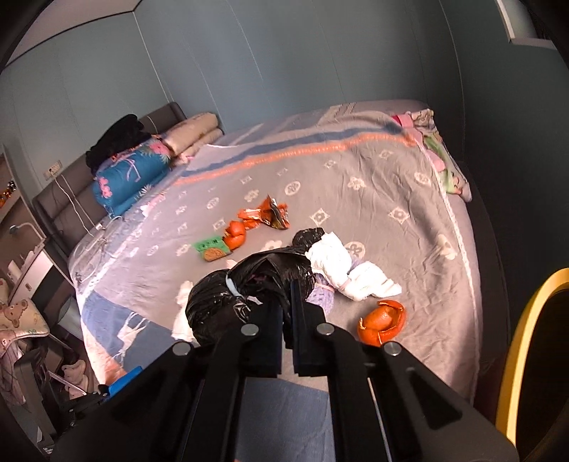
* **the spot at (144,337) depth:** 34.2 cm.
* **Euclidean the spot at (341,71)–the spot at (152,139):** 147.9 cm.
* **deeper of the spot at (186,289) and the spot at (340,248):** The spot at (186,289).
